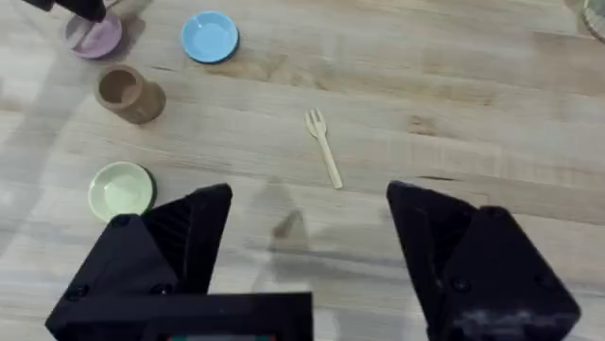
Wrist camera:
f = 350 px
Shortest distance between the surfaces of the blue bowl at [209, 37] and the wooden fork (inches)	5.3 inches
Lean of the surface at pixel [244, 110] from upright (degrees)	90°
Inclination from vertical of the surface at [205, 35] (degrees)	89°
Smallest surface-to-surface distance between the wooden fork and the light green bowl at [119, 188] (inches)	8.3 inches
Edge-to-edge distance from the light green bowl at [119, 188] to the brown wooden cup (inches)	1.9 inches
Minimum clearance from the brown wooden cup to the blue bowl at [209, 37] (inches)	2.4 inches
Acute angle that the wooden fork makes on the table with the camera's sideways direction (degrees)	67°
